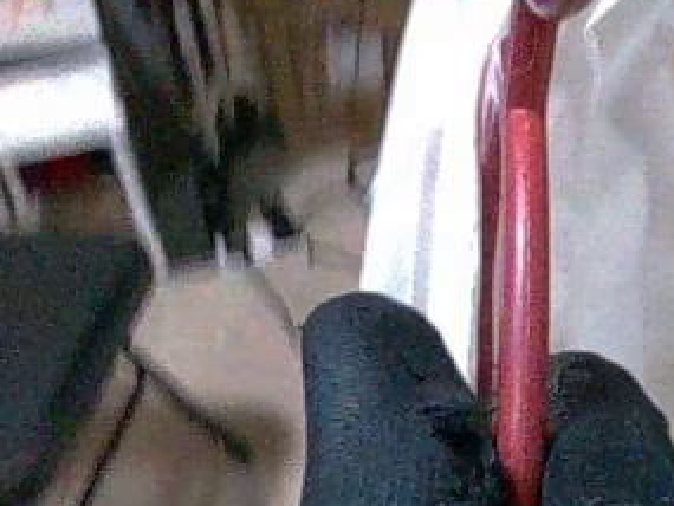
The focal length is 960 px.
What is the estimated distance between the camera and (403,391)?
8.0 centimetres

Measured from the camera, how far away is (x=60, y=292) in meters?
0.940

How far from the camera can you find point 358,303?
103 millimetres

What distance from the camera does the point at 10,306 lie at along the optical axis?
0.935 m

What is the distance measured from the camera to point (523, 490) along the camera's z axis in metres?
0.071

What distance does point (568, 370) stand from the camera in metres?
0.086

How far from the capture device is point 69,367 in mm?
868

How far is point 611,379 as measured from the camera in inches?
3.36
